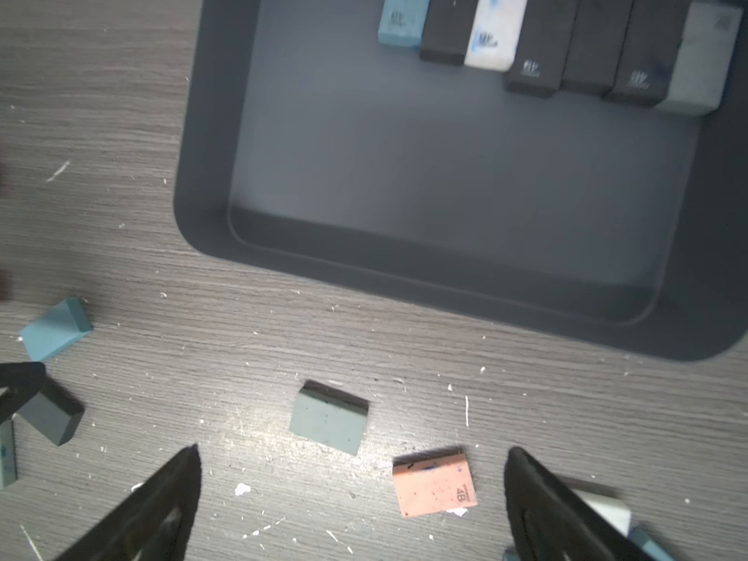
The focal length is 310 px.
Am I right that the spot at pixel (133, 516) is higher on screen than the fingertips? no
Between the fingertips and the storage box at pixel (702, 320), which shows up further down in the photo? the fingertips
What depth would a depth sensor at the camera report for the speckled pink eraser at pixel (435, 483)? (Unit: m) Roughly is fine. 0.18
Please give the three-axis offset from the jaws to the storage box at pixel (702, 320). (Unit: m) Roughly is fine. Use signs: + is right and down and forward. (0.16, -0.01, 0.06)
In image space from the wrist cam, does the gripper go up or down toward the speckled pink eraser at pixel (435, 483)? down
